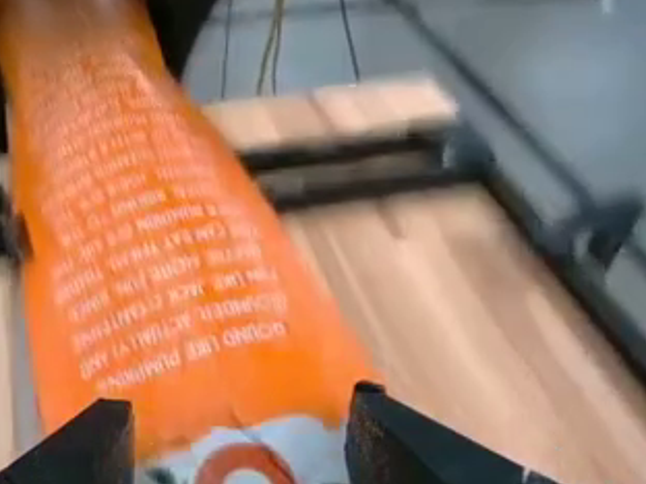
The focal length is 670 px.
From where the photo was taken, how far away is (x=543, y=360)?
1.687 feet

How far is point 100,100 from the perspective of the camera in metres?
0.161

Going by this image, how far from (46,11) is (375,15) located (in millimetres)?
2829

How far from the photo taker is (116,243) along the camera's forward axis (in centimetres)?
13.1

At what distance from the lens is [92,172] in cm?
14.5

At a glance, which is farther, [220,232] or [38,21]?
[38,21]

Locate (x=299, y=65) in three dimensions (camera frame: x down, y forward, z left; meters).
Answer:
(-0.644, 2.536, 0.102)

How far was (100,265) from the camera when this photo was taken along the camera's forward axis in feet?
0.419

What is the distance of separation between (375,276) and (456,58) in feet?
7.457

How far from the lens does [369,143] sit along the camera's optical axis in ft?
2.173

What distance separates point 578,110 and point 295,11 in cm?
113.1

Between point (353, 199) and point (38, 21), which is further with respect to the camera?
point (353, 199)

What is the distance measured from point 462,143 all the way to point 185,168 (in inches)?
21.74

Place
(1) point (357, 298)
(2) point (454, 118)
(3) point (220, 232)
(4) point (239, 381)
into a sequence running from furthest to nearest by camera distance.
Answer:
(2) point (454, 118)
(1) point (357, 298)
(3) point (220, 232)
(4) point (239, 381)

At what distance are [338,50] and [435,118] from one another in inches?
79.80

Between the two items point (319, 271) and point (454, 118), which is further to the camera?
point (454, 118)

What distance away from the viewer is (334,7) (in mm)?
2888

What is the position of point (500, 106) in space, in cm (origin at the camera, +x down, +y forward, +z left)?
(-45.1, 246.9, -57.5)

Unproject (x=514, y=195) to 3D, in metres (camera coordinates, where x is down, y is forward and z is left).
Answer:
(-0.038, 0.625, -0.159)

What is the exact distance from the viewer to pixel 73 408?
4.36 inches

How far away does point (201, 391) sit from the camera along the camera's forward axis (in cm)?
10.8

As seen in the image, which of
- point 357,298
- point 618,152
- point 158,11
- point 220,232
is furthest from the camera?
point 618,152

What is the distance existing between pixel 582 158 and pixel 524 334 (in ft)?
6.284
